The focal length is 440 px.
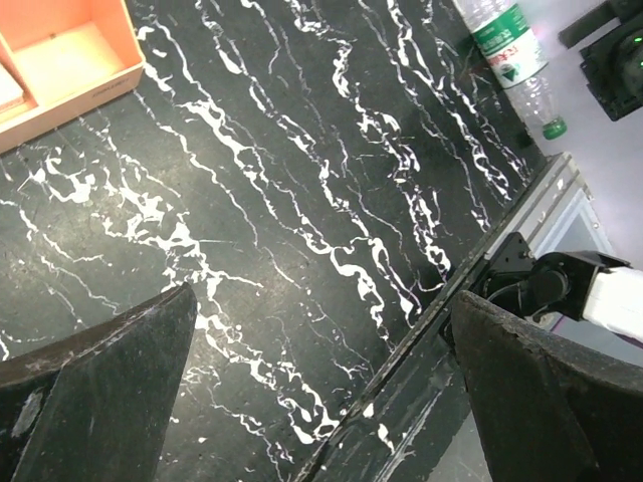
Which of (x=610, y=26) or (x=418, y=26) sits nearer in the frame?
(x=610, y=26)

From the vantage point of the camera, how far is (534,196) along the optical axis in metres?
0.632

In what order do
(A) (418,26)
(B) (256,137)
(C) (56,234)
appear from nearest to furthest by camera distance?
1. (C) (56,234)
2. (B) (256,137)
3. (A) (418,26)

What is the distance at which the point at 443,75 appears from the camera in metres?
0.559

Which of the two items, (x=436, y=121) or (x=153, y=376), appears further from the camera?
(x=436, y=121)

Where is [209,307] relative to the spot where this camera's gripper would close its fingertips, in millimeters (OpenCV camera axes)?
(-98, 38, 232)

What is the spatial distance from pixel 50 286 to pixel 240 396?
7.00 inches

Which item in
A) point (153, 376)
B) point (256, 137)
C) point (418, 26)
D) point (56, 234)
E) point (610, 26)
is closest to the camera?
point (153, 376)

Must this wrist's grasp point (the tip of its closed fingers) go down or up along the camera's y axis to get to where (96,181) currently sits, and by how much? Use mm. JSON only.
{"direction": "up", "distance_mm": 68}

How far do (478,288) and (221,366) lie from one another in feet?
1.109

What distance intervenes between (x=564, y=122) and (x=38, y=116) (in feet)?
2.098

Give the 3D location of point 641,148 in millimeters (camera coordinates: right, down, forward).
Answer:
(450, -131, 599)

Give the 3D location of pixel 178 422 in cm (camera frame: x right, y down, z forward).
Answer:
(-11.8, 15.0, 35.8)

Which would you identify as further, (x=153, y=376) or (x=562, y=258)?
(x=562, y=258)

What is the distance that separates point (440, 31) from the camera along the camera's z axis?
567 millimetres

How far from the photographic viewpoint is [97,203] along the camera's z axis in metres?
0.346

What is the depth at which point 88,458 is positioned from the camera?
0.086 metres

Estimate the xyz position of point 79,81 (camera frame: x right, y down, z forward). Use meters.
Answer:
(-0.192, -0.127, 0.346)

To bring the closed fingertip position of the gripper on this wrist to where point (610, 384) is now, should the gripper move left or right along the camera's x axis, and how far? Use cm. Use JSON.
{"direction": "right", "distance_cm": 4.7}

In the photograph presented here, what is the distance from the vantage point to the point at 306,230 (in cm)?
43.7

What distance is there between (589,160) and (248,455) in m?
0.635

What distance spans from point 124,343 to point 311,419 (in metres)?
0.353

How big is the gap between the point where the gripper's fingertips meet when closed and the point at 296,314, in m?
0.278

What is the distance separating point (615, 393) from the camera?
0.063 meters

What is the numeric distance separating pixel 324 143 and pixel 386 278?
161mm

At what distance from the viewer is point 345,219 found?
46.1cm

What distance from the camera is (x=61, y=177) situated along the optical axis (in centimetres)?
33.6
